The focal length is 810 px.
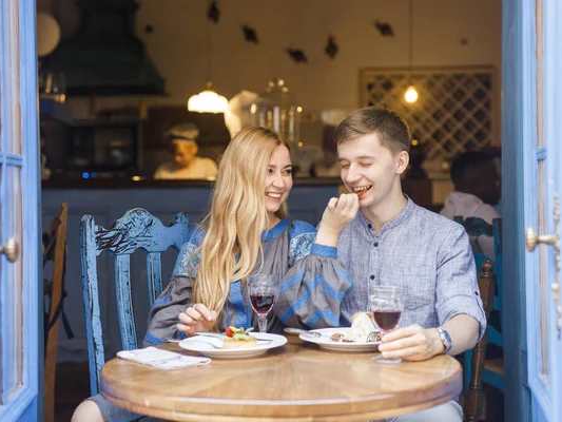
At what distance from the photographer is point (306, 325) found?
1.80 metres

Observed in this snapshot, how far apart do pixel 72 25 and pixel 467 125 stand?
338cm

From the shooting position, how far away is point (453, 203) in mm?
3270

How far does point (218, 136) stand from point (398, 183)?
4788 millimetres

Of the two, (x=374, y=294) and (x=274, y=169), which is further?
(x=274, y=169)

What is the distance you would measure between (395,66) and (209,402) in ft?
19.4

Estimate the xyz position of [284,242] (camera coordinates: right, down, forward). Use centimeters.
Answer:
(1, 8, 199)

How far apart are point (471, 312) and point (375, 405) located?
1.89 ft

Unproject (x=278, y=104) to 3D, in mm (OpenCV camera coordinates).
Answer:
(-13, -659, 5059)

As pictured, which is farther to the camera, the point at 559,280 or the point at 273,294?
the point at 273,294

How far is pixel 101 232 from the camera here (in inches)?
75.7

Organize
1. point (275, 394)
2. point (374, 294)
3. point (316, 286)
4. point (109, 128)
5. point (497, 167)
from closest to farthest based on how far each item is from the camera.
point (275, 394) < point (374, 294) < point (316, 286) < point (497, 167) < point (109, 128)

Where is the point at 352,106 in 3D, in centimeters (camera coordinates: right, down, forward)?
(60, -88, 683)

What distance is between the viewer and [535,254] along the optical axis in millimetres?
1643

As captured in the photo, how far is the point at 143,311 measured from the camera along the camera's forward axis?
379cm

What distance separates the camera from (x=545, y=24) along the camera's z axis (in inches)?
52.8

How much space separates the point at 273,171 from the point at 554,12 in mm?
864

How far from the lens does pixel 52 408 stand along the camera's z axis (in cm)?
247

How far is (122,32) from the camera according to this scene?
6.08 m

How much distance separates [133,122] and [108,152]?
0.31 metres

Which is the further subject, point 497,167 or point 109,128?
point 109,128

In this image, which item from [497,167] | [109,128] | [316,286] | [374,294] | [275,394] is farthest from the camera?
[109,128]

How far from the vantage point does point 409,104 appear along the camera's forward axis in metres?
6.81
